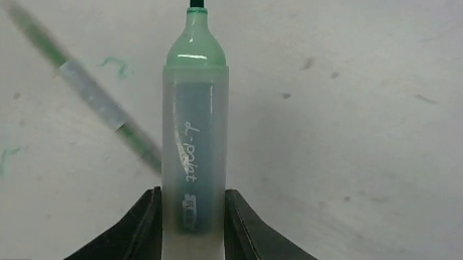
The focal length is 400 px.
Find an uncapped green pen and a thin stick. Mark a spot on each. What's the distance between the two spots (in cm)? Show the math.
Uncapped green pen: at (194, 119), depth ~ 12.2 cm
Thin stick: at (93, 93), depth ~ 22.9 cm
Difference across the image ~ 6.2 cm
Depth difference = 22.9 - 12.2 = 10.7 cm
Straight-line distance = sqrt(difference across the image**2 + depth difference**2) = sqrt(6.2**2 + 10.7**2) = 12.4 cm
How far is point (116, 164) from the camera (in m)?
0.234
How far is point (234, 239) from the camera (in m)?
0.107
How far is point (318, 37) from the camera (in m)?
0.210
